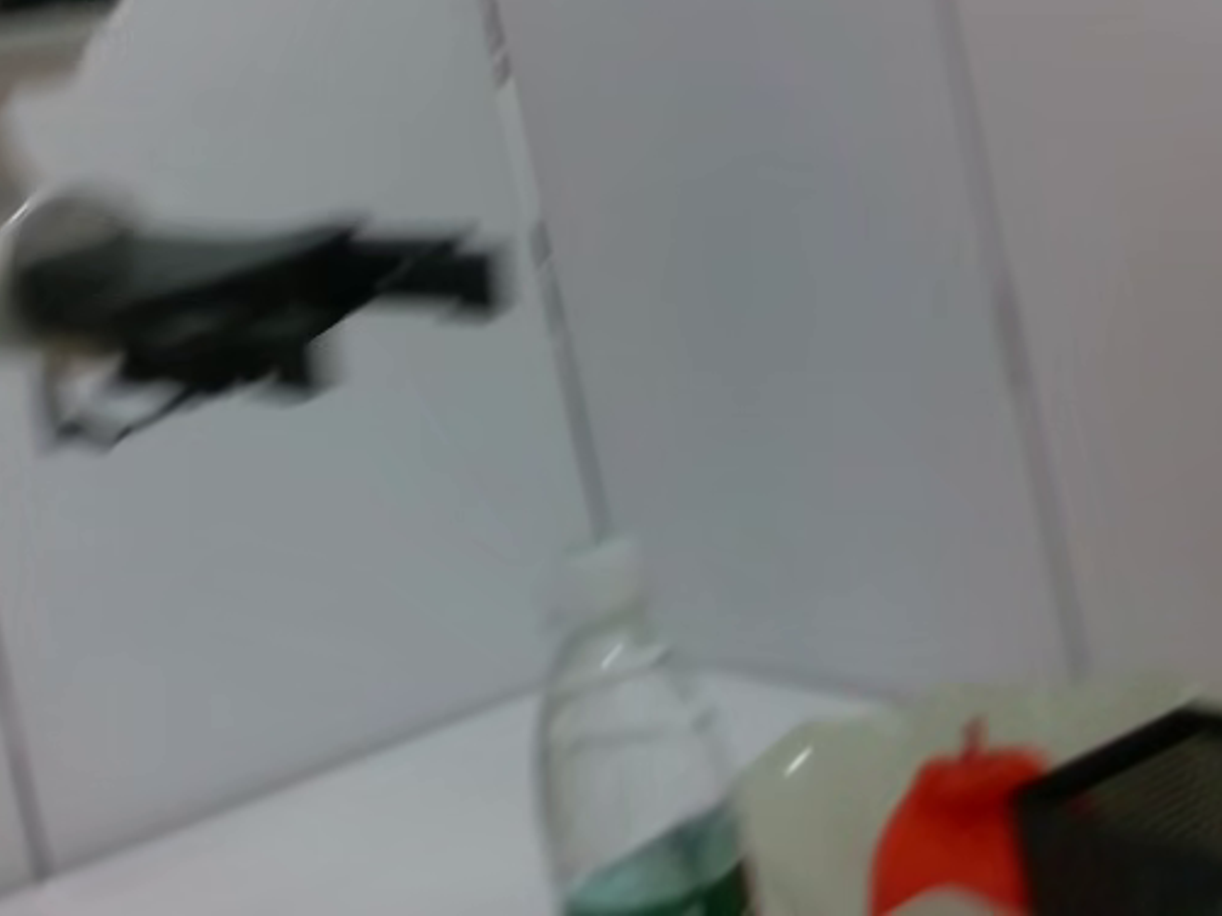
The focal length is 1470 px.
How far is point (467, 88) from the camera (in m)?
0.999
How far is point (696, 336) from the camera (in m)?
0.889
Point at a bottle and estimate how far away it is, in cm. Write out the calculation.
Location: (645, 841)
Edge pixels: (539, 752), (716, 721)
Span in the image = sqrt((716 - 539)^2 + (752 - 721)^2) = 180 px
Physical span: about 5.4 cm
Depth = focal length * physical span / span in the image = 1470 * 5.4 / 180 = 44.1 cm
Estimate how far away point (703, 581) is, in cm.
94.0
